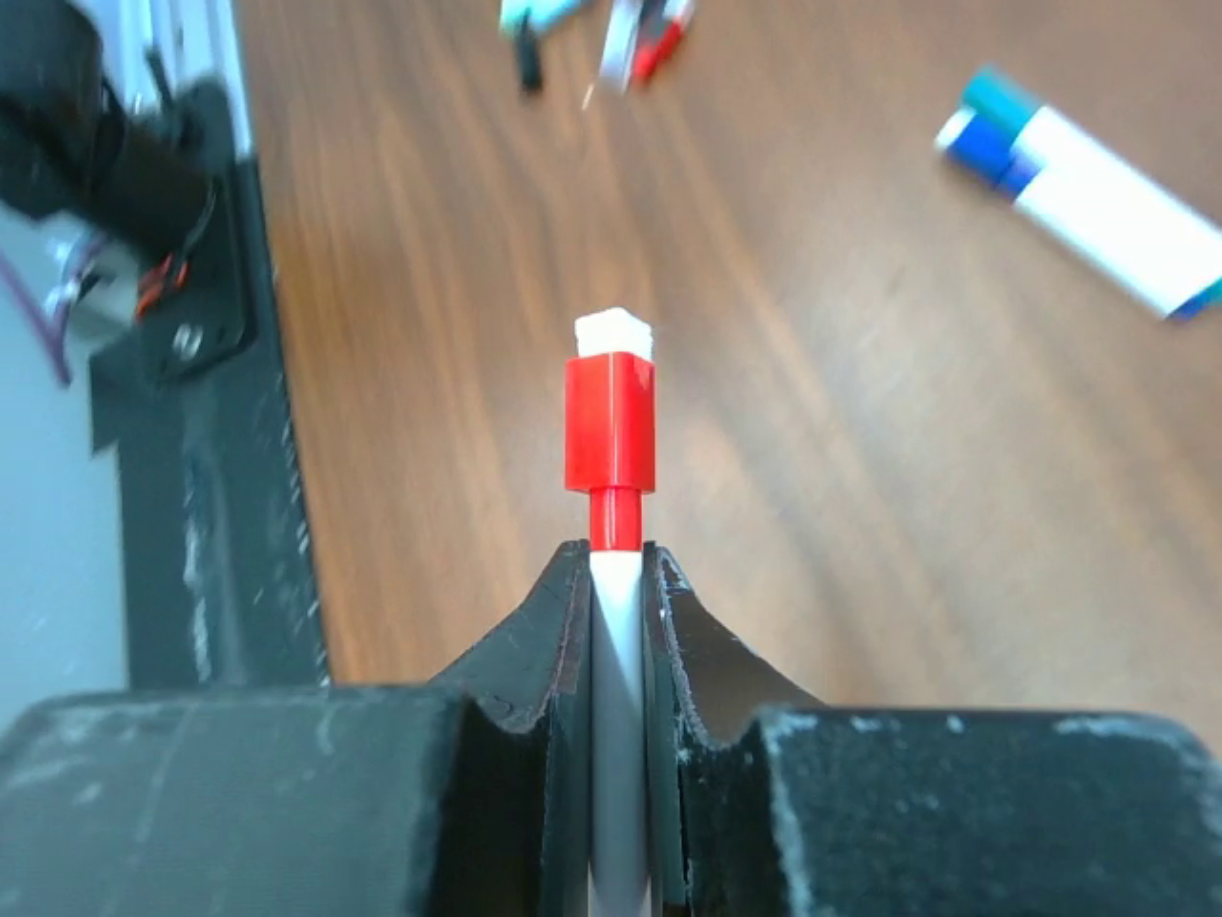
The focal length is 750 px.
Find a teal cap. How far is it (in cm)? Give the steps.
Pixel: (999, 100)
Edges: (973, 79), (1027, 122)
Apparent size = sqrt((1027 - 973)^2 + (122 - 79)^2) = 69 px
Actual size ≈ 2.7 cm
Distance = focal length * actual size / apparent size = 750 * 2.7 / 69 = 29.3 cm
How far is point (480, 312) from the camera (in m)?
0.352
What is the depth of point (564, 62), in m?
0.374
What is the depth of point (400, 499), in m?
0.341
